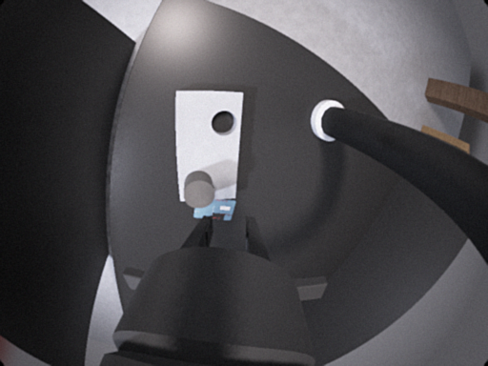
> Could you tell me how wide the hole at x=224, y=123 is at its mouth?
0.044 metres
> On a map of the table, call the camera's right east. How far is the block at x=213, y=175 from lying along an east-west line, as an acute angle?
85 degrees
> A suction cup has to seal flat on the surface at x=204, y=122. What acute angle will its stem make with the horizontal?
90 degrees
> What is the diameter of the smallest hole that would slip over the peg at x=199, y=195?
0.054 metres
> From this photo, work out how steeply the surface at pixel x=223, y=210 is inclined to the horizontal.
0 degrees
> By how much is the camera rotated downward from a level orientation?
59 degrees
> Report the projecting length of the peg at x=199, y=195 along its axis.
0.042 metres
